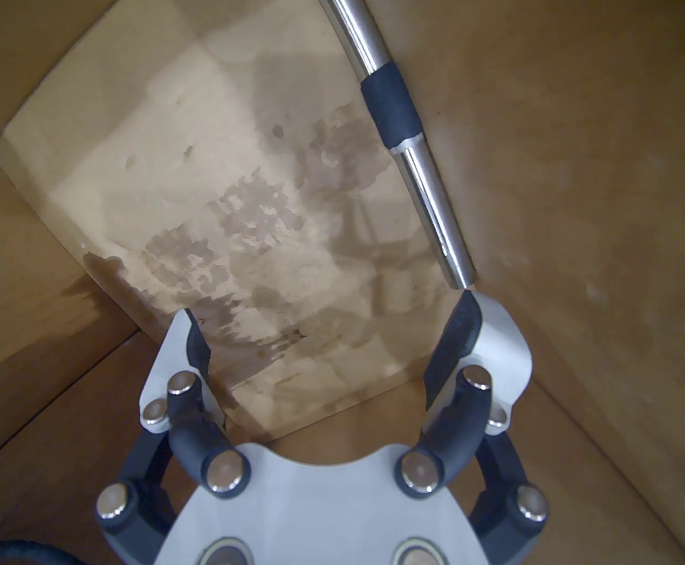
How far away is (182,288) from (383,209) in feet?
0.454

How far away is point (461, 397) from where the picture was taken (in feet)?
0.238

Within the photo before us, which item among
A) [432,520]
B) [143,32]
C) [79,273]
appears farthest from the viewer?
[79,273]

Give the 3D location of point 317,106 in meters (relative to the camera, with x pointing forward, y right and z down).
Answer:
(0.134, -0.014, -0.091)

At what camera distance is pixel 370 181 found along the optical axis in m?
0.150

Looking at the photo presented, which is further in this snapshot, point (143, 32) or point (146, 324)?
point (146, 324)

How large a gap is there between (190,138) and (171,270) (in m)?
0.081

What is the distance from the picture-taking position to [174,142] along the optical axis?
0.137m

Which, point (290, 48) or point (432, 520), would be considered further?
point (290, 48)

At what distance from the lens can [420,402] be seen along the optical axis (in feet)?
0.611

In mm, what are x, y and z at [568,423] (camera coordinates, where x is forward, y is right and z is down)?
(122, 109, 68)

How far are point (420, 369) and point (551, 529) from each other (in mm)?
115

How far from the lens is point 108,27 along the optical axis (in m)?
0.115

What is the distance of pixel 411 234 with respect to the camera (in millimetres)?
163

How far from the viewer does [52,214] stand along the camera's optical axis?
0.480ft

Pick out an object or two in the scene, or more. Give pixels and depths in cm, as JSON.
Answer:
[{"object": "box floor", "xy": [212, 187], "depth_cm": 14.6}, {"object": "shiny metal rod", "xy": [423, 187], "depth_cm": 14.5}]

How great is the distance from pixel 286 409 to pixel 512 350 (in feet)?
0.604

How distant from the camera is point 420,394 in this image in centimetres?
19.3
